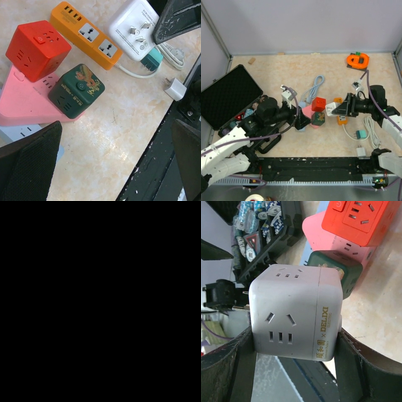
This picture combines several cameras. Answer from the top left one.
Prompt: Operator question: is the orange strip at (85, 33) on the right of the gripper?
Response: no

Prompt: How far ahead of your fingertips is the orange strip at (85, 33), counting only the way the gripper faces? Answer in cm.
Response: 25.5 centimetres

